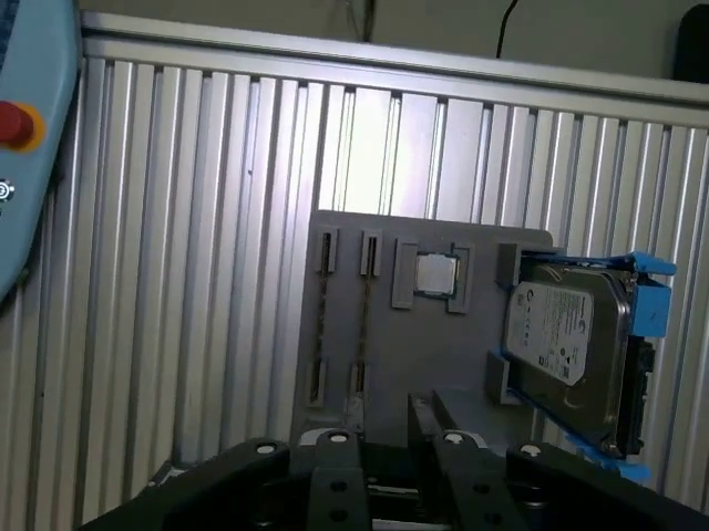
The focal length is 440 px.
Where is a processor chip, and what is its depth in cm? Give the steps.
Location: (432, 276)
Endpoints: (434, 296), (438, 254)
Size in pixels = sqrt((438 - 434)^2 + (296 - 254)^2) = 42 px
Actual size: about 3.5 cm
Depth = focal length * actual size / size in pixels = 440 * 3.5 / 42 = 36.7 cm
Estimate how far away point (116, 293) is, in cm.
36.9
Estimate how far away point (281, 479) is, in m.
0.103
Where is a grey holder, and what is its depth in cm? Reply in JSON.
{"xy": [443, 354], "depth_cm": 37.0}
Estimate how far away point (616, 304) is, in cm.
23.0
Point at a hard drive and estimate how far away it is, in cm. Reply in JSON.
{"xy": [565, 344], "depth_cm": 27.4}
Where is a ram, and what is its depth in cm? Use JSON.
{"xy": [365, 321], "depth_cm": 36.3}
